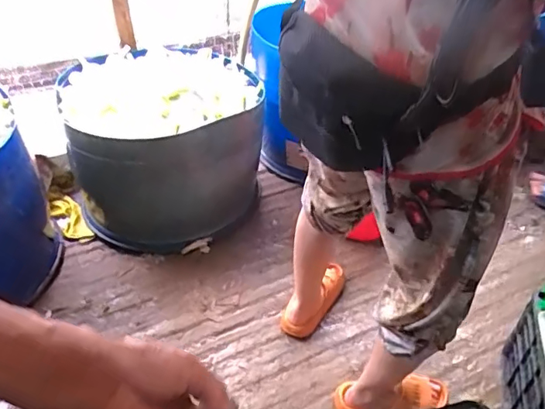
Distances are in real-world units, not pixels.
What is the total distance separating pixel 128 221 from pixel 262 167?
0.557 meters

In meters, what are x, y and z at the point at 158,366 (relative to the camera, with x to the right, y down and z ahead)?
(-0.077, 0.109, 0.344)

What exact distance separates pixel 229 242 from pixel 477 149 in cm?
99.2

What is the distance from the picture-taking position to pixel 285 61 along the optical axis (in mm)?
619

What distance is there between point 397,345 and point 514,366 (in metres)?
0.469

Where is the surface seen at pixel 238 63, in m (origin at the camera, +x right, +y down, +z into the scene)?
(-0.106, -0.433, 1.572)

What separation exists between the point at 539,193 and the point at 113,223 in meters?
1.341

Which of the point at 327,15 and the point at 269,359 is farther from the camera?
the point at 269,359

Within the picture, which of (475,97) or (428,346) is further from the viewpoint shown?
(428,346)

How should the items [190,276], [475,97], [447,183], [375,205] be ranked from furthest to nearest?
1. [190,276]
2. [375,205]
3. [447,183]
4. [475,97]

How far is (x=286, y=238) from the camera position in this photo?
150.4cm

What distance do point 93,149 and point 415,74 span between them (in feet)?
2.994

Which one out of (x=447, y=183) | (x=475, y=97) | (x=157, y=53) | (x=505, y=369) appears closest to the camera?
(x=475, y=97)

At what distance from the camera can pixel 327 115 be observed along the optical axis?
58.7 cm

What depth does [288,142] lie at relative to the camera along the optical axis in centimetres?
162.2

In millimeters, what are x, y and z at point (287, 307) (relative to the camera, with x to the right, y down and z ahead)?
(39, 262, 1302)

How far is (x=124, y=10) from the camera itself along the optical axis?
153.7 centimetres

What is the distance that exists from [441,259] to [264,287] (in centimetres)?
69.0

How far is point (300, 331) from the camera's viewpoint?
1265 mm

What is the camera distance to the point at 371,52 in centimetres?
59.0

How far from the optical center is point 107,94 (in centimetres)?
148.1

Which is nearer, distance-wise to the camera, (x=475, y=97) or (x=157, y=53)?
(x=475, y=97)

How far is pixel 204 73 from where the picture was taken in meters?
1.496
